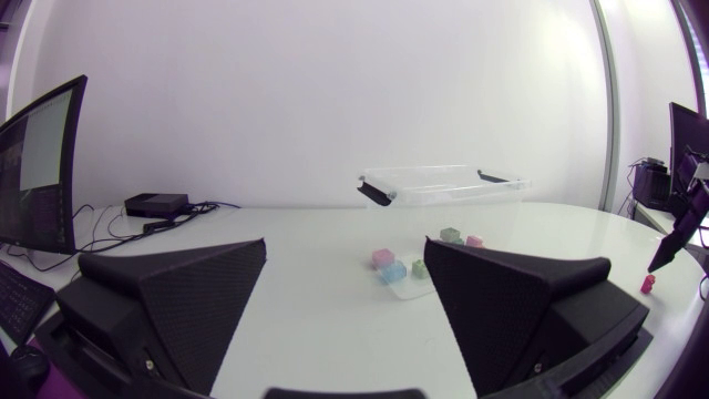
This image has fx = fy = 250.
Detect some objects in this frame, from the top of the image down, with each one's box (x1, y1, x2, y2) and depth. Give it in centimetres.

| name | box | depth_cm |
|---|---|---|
| clear plastic container | [359, 165, 531, 299] | 32.1 |
| green toy block | [440, 227, 461, 243] | 34.1 |
| pink toy block | [372, 248, 394, 269] | 43.7 |
| green toy block | [412, 259, 430, 279] | 34.4 |

